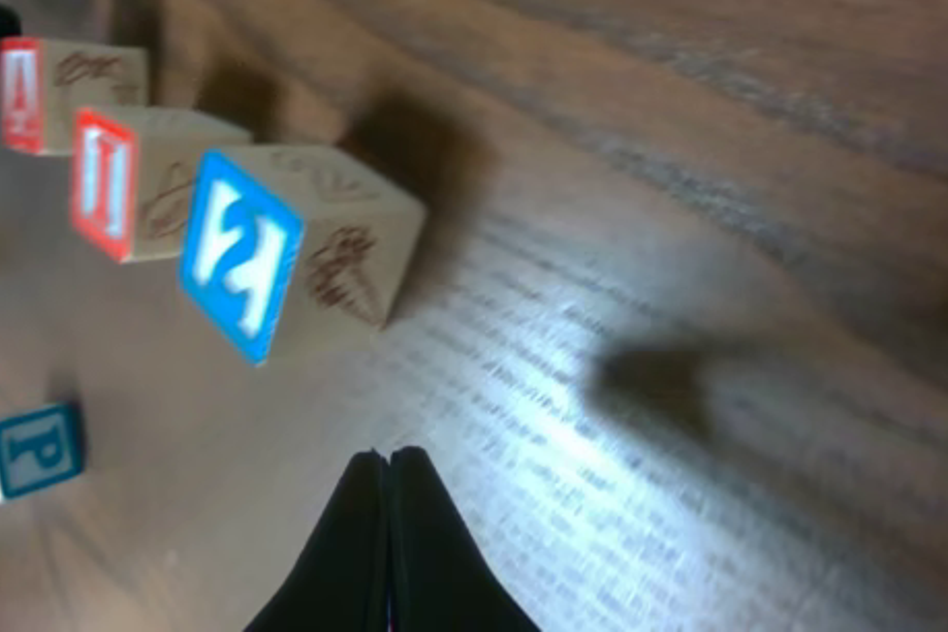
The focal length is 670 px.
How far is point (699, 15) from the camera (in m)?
0.089
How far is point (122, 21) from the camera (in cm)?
20.0
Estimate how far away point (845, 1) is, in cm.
7.8
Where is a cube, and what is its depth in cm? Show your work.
Location: (62, 75)
Opposite edges: (1, 96), (147, 96)
Apparent size = 147 - 1 = 146 px
Actual size ≈ 3.9 cm
Depth = focal length · actual size / apparent size = 670 · 3.9 / 146 = 17.9 cm
